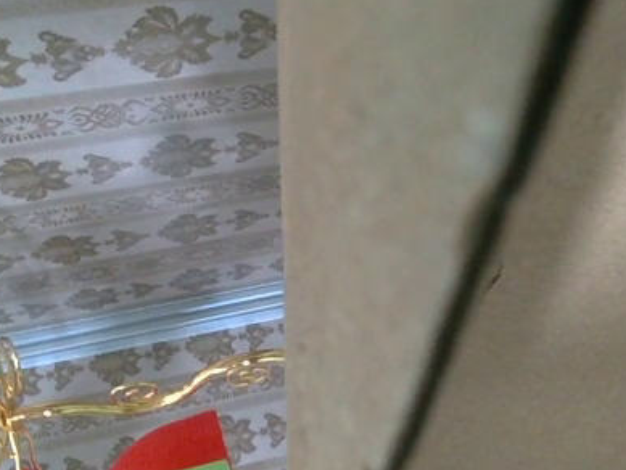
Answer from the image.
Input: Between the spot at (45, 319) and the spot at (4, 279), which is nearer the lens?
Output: spot at (4, 279)
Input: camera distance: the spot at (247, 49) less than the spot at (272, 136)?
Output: yes
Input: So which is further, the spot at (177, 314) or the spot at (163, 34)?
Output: spot at (177, 314)
